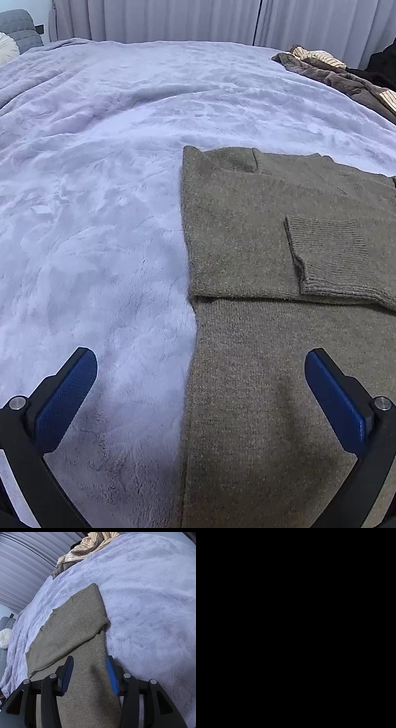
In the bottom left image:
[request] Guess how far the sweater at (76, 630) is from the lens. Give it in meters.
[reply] 0.205
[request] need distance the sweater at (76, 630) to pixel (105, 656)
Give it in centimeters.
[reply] 9.8
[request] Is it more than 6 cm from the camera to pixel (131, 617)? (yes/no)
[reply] Yes
